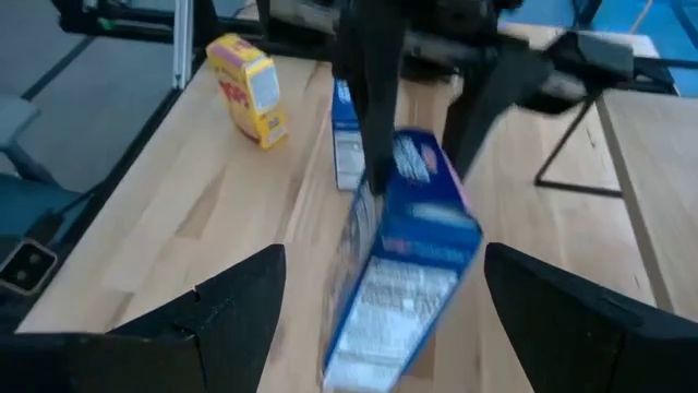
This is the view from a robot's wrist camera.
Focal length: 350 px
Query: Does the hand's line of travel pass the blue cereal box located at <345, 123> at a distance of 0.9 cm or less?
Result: No
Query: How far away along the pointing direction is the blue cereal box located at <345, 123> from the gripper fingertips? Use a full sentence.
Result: For the fingertips to be even with the blue cereal box located at <345, 123>, the arm must advance 0.257 m.
